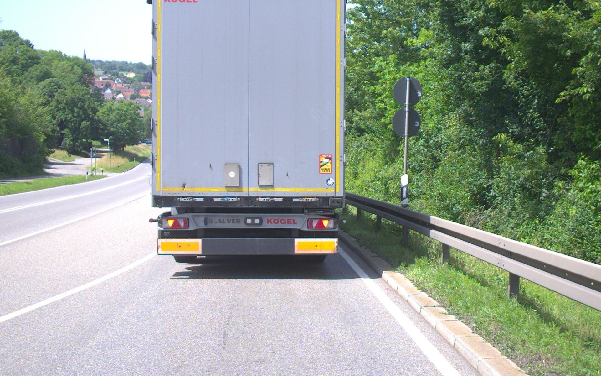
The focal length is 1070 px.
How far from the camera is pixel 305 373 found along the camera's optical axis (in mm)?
7888

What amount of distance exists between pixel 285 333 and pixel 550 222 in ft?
32.9

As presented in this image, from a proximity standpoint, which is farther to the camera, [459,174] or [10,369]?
[459,174]

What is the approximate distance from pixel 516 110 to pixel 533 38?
170 inches

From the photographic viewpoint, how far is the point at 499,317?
384 inches

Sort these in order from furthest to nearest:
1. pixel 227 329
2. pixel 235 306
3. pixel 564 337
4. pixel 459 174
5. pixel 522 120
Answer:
pixel 459 174
pixel 522 120
pixel 235 306
pixel 227 329
pixel 564 337

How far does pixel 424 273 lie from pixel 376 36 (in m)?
25.0

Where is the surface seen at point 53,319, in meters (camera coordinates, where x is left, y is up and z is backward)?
(2.44, -1.33, -10.66)

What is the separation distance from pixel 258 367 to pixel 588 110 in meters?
11.4

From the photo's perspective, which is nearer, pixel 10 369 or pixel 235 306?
pixel 10 369

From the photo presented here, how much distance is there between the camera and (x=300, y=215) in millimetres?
16042

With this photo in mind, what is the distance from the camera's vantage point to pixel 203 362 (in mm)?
8315

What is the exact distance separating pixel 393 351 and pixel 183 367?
1783mm

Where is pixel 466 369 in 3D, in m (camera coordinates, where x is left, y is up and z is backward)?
(-1.26, -1.38, -8.04)

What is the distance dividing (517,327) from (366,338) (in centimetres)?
134

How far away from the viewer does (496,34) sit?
2046cm

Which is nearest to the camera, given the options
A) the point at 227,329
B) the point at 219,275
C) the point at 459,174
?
the point at 227,329

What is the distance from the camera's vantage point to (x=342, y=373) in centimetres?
793

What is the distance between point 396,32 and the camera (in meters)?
36.4

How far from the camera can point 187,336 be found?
382 inches

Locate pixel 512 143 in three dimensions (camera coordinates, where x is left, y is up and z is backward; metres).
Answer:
(-3.81, 0.71, -19.07)

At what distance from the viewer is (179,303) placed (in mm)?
11953

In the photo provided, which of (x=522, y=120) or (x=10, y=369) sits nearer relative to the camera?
(x=10, y=369)
